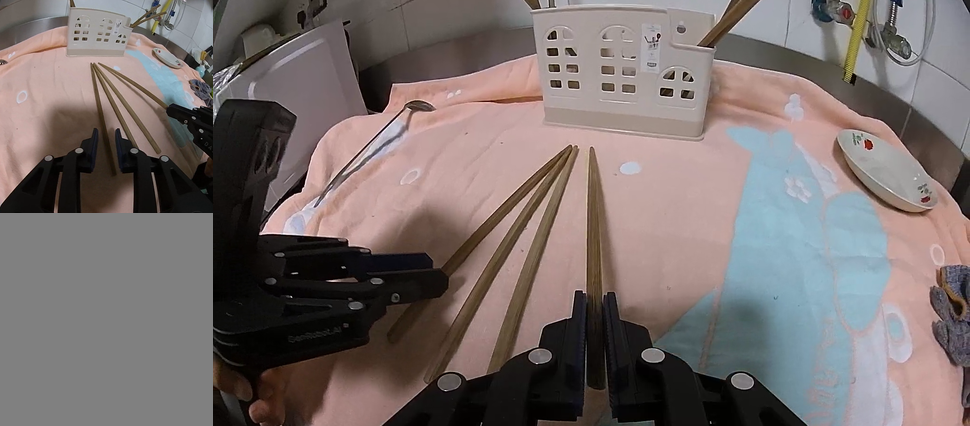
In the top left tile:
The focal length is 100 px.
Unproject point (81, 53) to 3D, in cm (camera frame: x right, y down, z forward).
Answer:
(-7.0, -14.8, 24.6)

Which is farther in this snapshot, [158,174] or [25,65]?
[25,65]

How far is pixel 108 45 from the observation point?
0.255m

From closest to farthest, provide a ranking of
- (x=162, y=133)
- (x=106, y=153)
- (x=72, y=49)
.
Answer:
(x=106, y=153) < (x=162, y=133) < (x=72, y=49)

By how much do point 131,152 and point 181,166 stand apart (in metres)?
0.135

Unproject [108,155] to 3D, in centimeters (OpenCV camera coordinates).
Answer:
(0.2, 6.0, 11.5)

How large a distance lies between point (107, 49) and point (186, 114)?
0.261 meters

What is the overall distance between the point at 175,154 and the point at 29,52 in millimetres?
440

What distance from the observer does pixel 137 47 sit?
423 millimetres

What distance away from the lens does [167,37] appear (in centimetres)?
47.6

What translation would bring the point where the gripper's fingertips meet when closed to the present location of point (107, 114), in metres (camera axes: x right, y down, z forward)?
(0.002, -0.022, 0.022)

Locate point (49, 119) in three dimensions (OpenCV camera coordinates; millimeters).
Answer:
(-81, 18, 125)

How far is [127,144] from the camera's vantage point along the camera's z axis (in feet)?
0.294

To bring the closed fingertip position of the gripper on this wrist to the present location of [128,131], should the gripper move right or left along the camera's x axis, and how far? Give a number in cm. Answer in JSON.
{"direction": "right", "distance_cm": 3.3}

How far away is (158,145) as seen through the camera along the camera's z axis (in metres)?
0.136

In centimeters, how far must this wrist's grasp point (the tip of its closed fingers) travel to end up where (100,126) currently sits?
1.2

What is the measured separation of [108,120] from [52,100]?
9.2cm

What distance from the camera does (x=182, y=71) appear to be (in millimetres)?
381

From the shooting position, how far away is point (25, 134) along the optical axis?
0.101 metres

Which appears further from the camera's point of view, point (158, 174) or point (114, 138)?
point (114, 138)

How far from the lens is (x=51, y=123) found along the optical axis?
0.121 m

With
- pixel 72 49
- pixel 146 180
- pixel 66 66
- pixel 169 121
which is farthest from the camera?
pixel 72 49

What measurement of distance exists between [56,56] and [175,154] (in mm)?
358

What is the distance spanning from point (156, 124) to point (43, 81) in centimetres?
22.6

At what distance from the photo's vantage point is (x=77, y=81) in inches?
7.16

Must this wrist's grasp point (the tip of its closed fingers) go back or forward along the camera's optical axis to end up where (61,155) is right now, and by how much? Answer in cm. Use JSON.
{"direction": "back", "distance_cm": 2.9}

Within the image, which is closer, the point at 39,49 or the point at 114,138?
the point at 114,138
